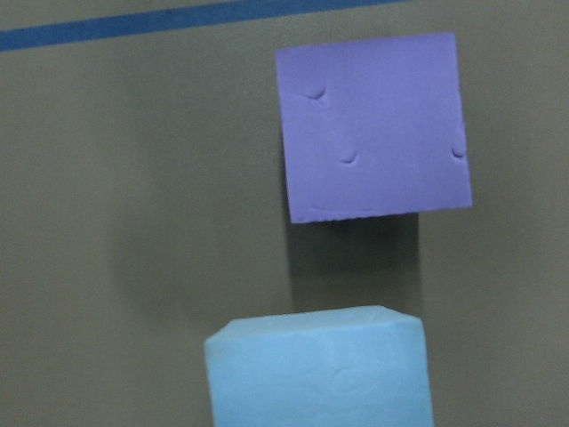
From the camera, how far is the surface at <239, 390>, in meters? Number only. 0.121
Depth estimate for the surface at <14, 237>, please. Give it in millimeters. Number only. 201
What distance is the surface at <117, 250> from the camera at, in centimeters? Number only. 20.0
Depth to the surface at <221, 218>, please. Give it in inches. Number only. 7.8
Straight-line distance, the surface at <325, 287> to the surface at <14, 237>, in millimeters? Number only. 154
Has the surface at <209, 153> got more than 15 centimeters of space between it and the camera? Yes.
